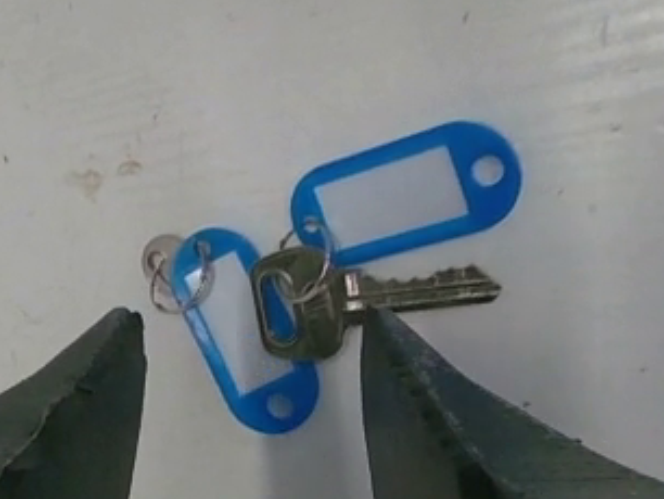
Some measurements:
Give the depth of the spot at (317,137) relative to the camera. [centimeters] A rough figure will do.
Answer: Approx. 18 centimeters
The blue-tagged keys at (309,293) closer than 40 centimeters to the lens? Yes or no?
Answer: Yes
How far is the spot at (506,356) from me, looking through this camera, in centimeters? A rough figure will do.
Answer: Approx. 17 centimeters
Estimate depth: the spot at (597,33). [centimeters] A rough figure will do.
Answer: Approx. 16 centimeters
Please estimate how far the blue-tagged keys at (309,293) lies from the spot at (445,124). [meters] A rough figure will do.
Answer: Approx. 0.05 meters
